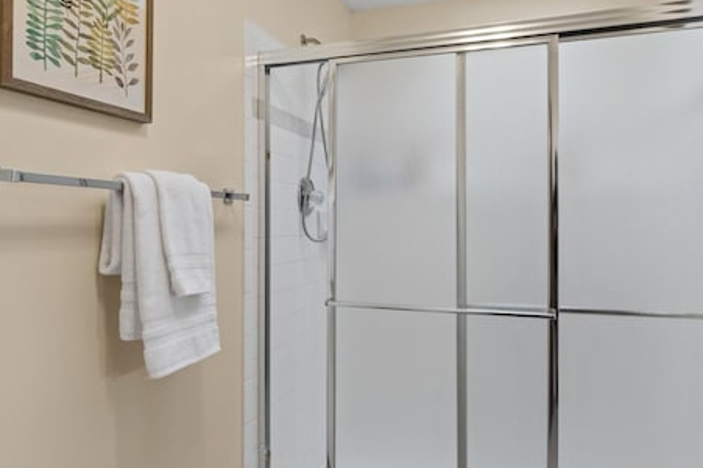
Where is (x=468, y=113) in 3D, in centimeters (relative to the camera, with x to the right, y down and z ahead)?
(40, -41, 171)

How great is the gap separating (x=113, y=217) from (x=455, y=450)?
51.7 inches

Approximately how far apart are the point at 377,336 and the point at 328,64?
3.34ft

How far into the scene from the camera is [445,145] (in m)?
1.74

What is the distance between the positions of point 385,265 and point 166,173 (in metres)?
0.83

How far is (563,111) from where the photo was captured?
1.60m

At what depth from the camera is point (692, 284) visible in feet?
4.95

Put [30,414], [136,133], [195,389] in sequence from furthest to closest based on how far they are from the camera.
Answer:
[195,389] > [136,133] > [30,414]

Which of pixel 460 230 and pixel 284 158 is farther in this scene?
pixel 284 158

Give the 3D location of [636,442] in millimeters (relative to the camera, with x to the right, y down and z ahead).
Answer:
(876, 636, 1583)

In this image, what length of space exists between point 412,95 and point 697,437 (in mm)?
1384

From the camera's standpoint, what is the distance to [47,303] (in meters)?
1.16

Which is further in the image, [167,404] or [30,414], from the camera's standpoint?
[167,404]

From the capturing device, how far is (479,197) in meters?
1.71

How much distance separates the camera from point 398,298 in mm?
1838

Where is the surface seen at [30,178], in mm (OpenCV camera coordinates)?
(-638, -112, 1043)

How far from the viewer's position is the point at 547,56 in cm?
161

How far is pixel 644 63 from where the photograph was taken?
153 cm

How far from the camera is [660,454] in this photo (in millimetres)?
1564

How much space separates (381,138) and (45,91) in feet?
3.46

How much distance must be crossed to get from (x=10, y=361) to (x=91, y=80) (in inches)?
25.2

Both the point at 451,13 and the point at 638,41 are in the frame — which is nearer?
the point at 638,41

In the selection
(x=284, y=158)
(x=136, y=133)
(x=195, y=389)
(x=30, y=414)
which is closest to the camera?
(x=30, y=414)
